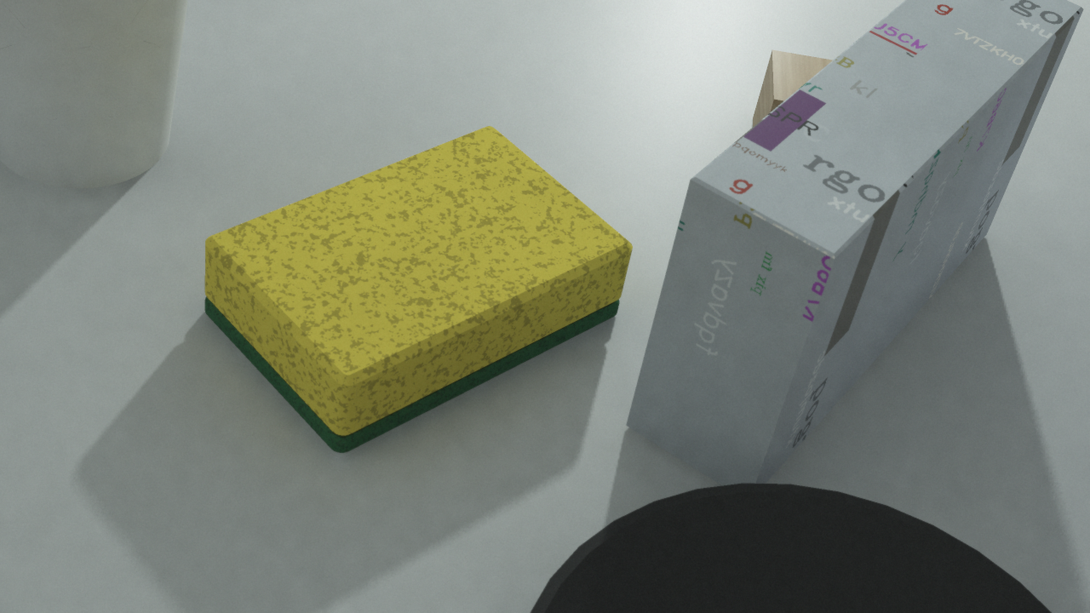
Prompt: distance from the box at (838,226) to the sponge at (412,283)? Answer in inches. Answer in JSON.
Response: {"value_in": 4.8}

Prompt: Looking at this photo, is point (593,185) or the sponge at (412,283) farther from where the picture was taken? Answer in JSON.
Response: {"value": "point (593,185)"}

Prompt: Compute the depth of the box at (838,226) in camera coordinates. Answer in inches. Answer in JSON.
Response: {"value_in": 15.6}

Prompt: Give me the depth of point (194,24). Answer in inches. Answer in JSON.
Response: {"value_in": 22.7}

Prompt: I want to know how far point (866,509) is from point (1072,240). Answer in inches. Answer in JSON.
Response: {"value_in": 7.2}

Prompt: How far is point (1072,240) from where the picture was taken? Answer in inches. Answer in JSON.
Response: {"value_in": 22.0}

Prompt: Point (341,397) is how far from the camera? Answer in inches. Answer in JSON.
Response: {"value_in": 16.8}

